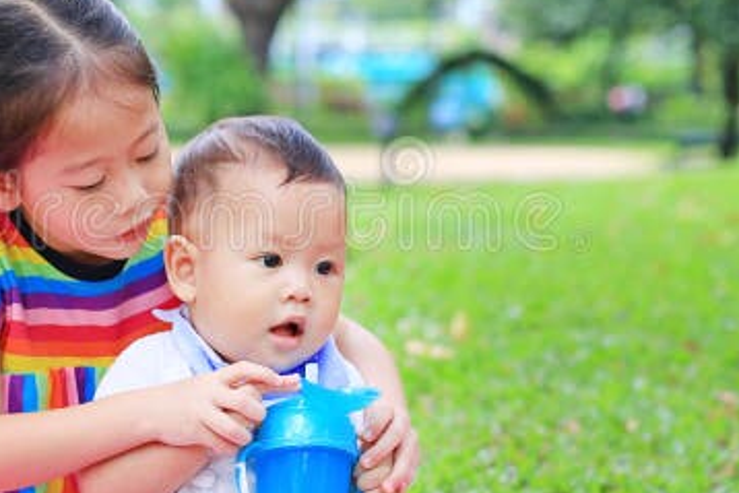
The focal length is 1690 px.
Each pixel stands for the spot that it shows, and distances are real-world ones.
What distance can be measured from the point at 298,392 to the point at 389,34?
41.6 m

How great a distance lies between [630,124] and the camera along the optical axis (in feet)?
69.8

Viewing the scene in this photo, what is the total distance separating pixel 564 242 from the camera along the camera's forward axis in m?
7.93

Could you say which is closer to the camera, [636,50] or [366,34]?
[636,50]

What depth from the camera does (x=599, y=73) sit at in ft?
87.6

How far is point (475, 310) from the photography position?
6.26 metres

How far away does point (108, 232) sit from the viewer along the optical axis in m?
2.54

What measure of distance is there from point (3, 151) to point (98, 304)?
12.6 inches

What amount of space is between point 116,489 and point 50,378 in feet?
1.09

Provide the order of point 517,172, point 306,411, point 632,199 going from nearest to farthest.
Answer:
point 306,411
point 632,199
point 517,172

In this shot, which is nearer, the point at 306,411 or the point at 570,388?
the point at 306,411

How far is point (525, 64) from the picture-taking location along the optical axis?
2585 centimetres

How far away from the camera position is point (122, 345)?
270cm

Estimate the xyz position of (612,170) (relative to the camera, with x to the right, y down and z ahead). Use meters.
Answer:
(2.21, -0.70, 15.58)

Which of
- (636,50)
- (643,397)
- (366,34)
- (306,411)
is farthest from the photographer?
(366,34)

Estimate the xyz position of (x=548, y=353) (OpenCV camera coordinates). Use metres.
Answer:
(0.59, 0.35, 5.66)

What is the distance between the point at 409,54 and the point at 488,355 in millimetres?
30363

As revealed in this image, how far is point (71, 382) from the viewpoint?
2659 millimetres

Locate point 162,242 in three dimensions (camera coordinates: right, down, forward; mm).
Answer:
(-337, -7, 2737)

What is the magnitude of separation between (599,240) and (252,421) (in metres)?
5.88

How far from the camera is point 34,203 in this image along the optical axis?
8.31 ft

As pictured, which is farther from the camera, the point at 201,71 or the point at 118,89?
the point at 201,71

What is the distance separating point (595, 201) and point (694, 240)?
155cm
